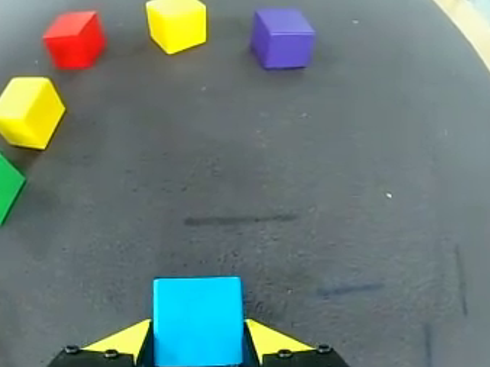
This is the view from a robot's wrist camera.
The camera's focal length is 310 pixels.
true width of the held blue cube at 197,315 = 3.1 cm
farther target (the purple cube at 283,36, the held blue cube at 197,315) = the purple cube
